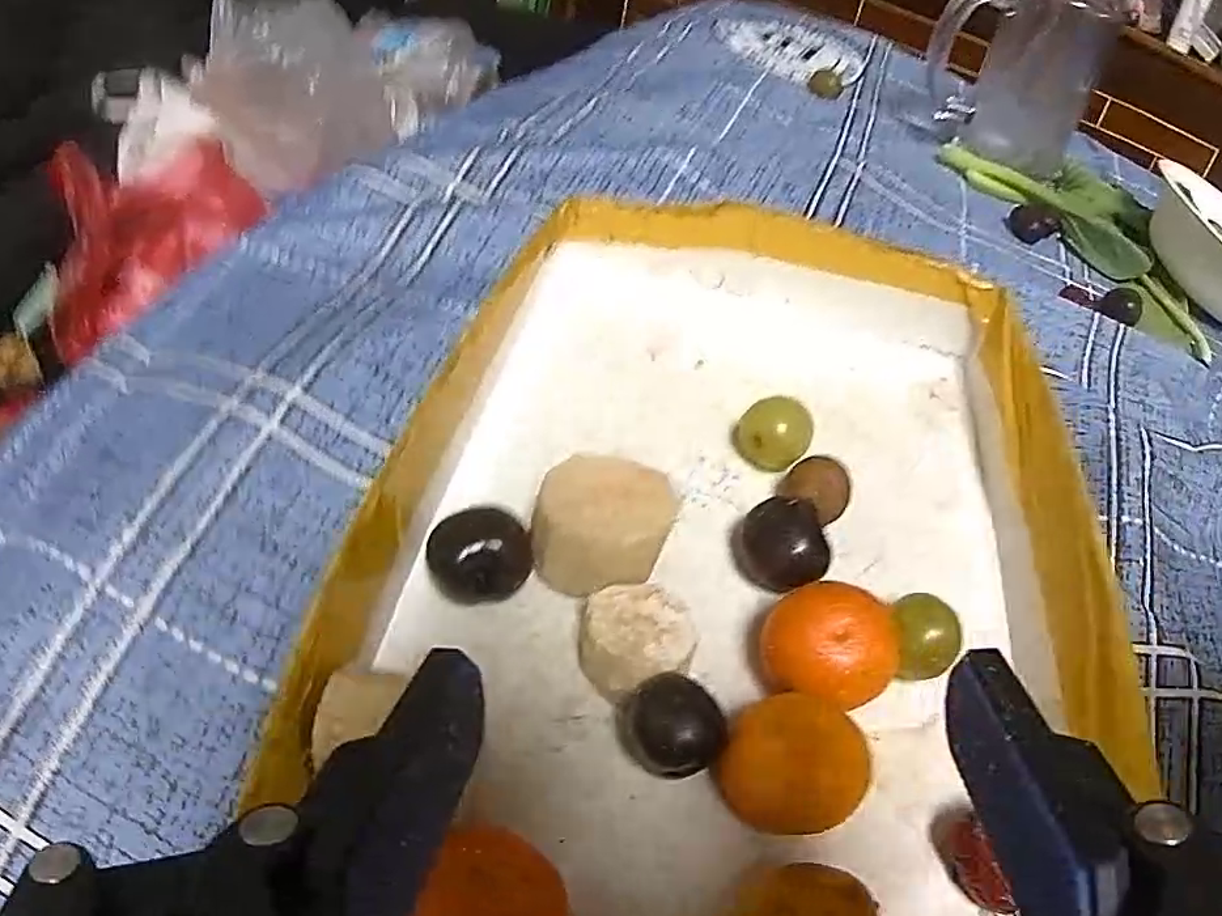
Is the orange at [832, 643] closer to the right or left edge of the photo?
(a) right
(b) left
(a)

A tight bounding box around the pale chunk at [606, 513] must grow to also include the orange at [832, 643]. Which side edge has to be pushed outward, the right or left one?
(a) left
(b) right
(b)

Facing the lens head-on, would the white bowl at [1217, 253] be off to your left or right?
(a) left
(b) right
(a)

Measuring sideways from the white bowl at [1217, 253], which edge of the frame, left or right, could a ruler reach only in the longest distance?
(a) left
(b) right
(a)

